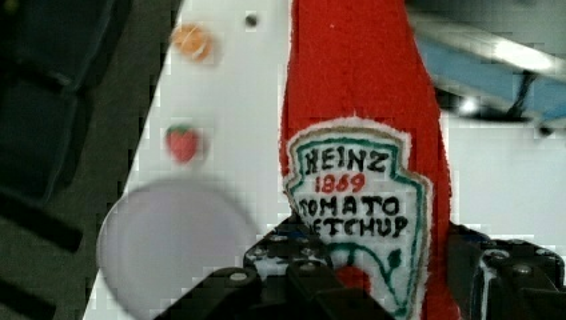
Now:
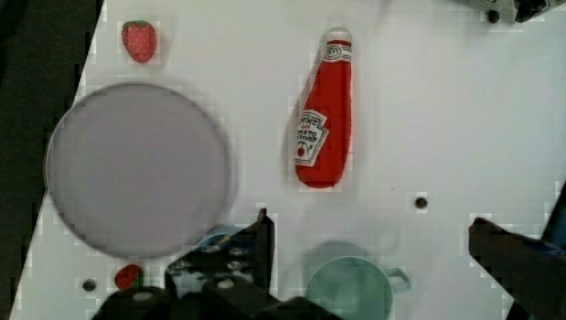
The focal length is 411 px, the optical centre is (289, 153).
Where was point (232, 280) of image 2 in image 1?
on the gripper
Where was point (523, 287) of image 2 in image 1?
on the gripper
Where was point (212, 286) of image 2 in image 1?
on the gripper
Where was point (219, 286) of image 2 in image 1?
on the gripper
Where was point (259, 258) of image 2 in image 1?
on the gripper
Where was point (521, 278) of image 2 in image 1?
on the gripper
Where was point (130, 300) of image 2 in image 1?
on the gripper
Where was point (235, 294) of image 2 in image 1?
on the gripper
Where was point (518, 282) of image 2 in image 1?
on the gripper
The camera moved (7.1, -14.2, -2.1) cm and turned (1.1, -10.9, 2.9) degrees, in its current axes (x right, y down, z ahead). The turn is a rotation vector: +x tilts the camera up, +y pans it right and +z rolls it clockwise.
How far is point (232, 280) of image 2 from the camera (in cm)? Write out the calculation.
Same point in image 1: it moves with the camera, so can't triangulate
Estimated depth ≈ 10.2 cm
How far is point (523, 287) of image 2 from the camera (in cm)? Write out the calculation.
Same point in image 1: it moves with the camera, so can't triangulate
Estimated depth ≈ 13.3 cm
